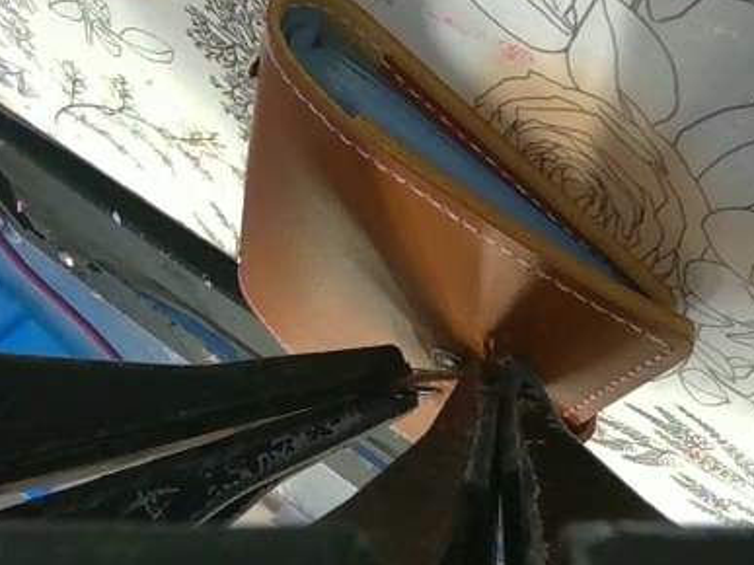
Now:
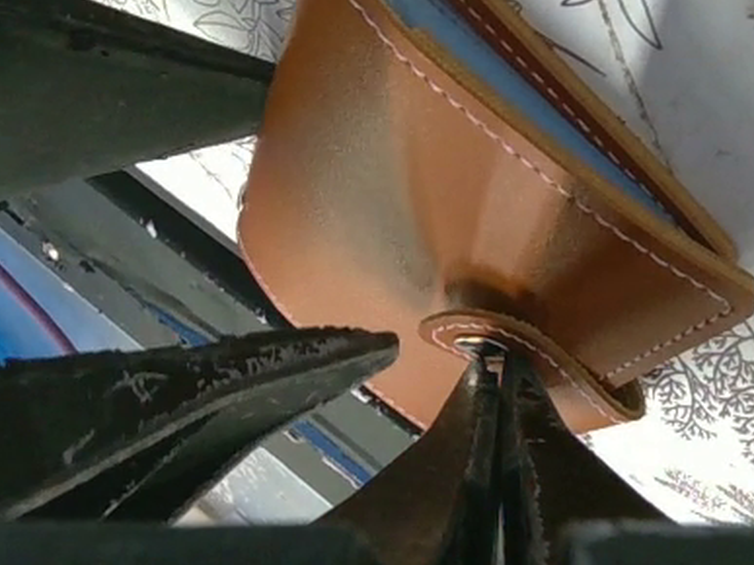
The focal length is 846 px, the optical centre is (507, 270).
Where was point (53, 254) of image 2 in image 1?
[70, 261]
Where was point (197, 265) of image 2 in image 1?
[157, 245]
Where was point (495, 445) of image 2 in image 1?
on the gripper
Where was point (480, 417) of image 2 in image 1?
on the gripper
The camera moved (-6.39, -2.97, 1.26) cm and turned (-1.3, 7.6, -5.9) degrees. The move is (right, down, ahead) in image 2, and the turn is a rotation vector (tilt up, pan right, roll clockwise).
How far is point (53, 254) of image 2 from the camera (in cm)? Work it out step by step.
Match in image 1: (70, 261)
Lens distortion: small
Without the rotation = (70, 261) rotated by (1.3, -7.6, 5.9) degrees = (-79, 185)
Parallax in x = -79 − 53 = -132 px
Pixels from centre = -79 − 507 = -586 px
Depth = (focal length × move right − pixels from centre × move ahead) / parallax = (846 × (-6.39) − (-586) × 1.26) / (-132) = (-5405.94 − (-738.36)) / (-132) = -4667.58 / (-132) = 35.4 cm
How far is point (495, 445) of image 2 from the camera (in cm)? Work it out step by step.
Match in image 1: it moves with the camera, so can't triangulate
Depth by eye ≈ 10.4 cm
